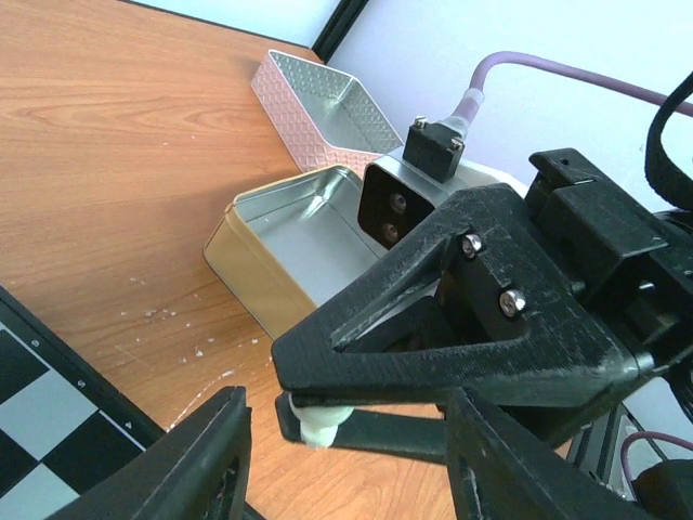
- What's the camera depth reading for the spot at pixel <56, 87> in centimeters?
- 35.0 cm.
- Give the depth of the spot at pixel <496, 107> relative to the camera. (Unit: centimeters)
- 64.5 cm.
- How far is the spot at pixel <648, 202> from where the picture was taken in centimeters?
- 55.5 cm.
- camera to the spot at pixel <413, 483> distance pls
(Unit: centimeters)
- 32.5 cm.
- farther from camera: the spot at pixel <195, 243> or the spot at pixel <255, 146>?
- The spot at pixel <255, 146>.
- What is the distance between the camera and the spot at pixel <467, 368> in centimeters?
- 10.0 cm.
